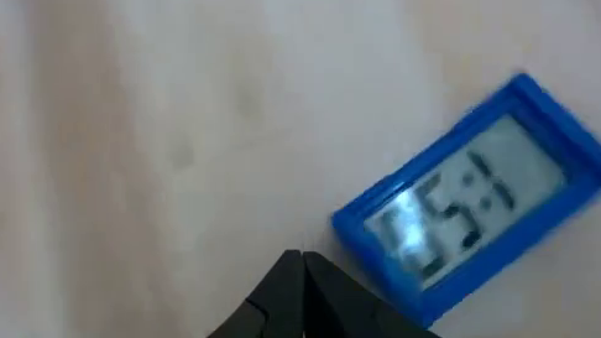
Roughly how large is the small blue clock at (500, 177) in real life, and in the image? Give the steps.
Real span ≈ 6.6 cm
Edges: (368, 279), (575, 120)
Span in the image = √((575 - 368)² + (279 - 120)²) = 261 px
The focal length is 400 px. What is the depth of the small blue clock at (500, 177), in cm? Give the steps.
Depth = focal length · real span / span in the image = 400 · 6.6 / 261 = 10.1 cm
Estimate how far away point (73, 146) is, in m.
0.133
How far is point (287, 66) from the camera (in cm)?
12.4
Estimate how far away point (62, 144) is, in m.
0.134
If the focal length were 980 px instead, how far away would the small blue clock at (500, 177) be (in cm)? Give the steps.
Depth = focal length · real span / span in the image = 980 · 6.6 / 261 = 24.8 cm
